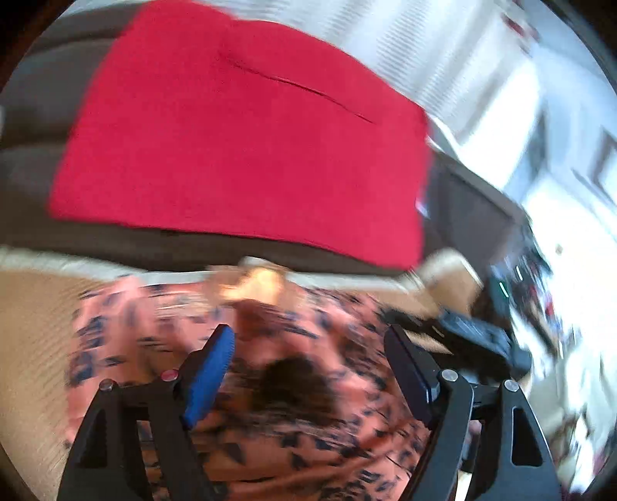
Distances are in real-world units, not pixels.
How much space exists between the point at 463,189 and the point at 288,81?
34.12 inches

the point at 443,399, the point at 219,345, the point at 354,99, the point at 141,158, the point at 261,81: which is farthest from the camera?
the point at 354,99

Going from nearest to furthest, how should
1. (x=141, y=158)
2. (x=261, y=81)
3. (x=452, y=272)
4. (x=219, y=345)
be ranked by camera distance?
1. (x=219, y=345)
2. (x=141, y=158)
3. (x=261, y=81)
4. (x=452, y=272)

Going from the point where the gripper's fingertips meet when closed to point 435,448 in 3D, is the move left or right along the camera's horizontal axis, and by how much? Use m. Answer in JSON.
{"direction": "right", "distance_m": 0.034}

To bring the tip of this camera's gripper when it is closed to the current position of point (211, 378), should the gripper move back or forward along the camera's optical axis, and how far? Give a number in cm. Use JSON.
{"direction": "back", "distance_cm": 4.8}

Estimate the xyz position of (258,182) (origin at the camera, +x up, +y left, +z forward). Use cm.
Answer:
(12.9, 7.6, 35.5)

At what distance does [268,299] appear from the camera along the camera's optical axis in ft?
1.07

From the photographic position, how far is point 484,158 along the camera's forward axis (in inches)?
41.74

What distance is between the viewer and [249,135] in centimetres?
32.9

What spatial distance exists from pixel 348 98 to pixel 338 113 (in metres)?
0.06

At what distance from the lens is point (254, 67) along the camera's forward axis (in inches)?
12.04

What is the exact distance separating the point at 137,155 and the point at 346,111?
40.2 centimetres

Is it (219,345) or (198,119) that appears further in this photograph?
(198,119)

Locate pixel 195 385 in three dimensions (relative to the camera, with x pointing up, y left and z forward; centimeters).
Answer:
(-4.3, 3.9, 7.0)

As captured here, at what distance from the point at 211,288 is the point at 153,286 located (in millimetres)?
81

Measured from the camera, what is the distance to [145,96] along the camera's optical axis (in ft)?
0.73

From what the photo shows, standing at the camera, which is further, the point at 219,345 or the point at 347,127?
the point at 347,127

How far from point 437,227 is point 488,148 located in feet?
2.84

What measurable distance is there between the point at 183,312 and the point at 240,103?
32.6 cm

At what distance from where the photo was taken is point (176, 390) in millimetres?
65

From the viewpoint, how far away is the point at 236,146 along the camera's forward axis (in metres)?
0.32

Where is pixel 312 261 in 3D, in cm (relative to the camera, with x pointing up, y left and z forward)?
(0.6, -1.1, 45.2)

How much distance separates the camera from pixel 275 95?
338 millimetres

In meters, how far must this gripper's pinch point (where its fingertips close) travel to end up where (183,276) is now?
0.28

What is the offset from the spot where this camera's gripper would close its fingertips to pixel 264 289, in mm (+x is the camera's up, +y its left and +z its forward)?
(0, 60, 199)

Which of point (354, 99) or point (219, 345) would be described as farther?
point (354, 99)

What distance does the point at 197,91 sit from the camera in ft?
0.88
